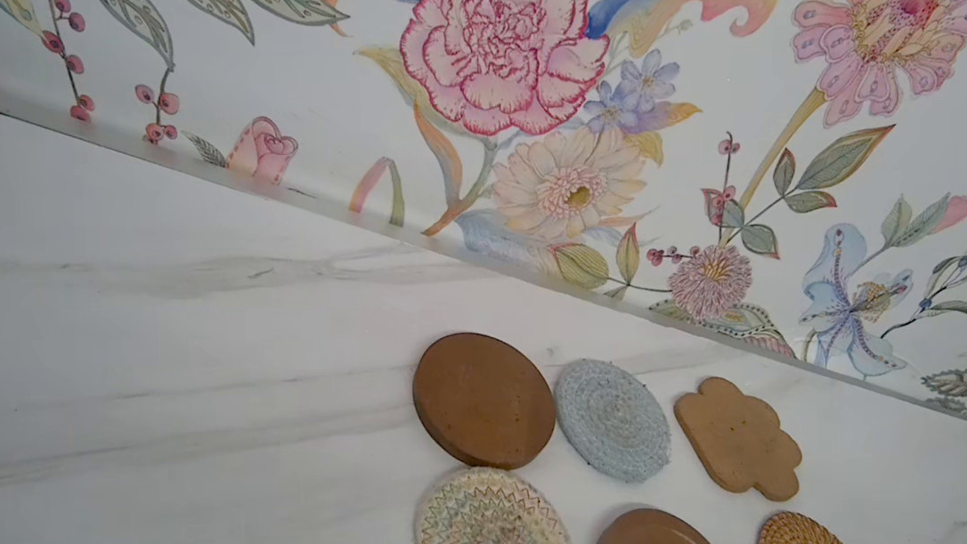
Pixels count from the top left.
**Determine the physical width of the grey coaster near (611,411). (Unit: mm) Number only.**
104

